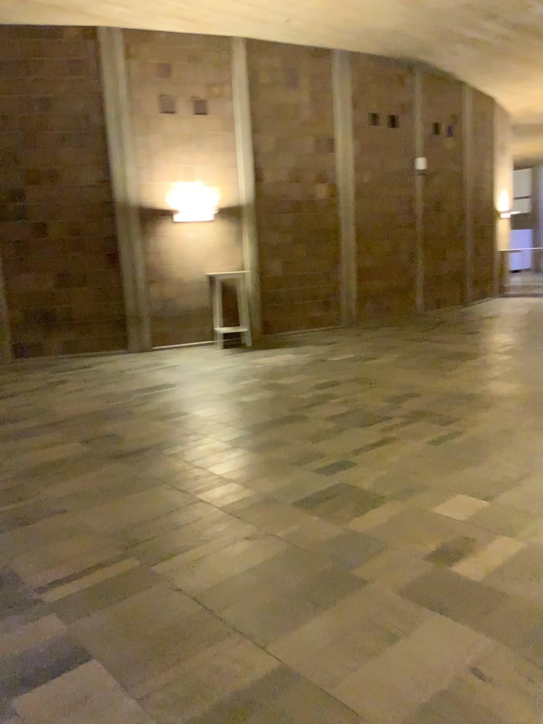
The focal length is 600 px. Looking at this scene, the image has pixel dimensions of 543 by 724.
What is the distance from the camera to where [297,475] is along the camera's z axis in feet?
12.3

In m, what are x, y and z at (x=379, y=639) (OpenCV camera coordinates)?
(0.38, 1.01, 2.13)

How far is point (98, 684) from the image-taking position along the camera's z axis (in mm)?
1987

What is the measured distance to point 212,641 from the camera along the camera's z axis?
217 centimetres

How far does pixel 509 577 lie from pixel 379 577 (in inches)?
20.8

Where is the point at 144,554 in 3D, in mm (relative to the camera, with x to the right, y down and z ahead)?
(-594, 944, 2838)

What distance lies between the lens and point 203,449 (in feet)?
14.2

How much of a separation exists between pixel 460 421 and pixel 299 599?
8.79ft

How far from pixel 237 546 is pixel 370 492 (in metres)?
0.92

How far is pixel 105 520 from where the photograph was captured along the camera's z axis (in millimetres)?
3230

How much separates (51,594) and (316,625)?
114 cm

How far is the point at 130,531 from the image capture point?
308 cm

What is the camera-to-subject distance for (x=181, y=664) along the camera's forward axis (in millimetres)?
2059

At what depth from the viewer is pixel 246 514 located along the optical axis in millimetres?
3213

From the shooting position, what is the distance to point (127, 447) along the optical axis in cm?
449

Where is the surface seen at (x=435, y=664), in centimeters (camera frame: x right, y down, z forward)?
(54, 102, 198)
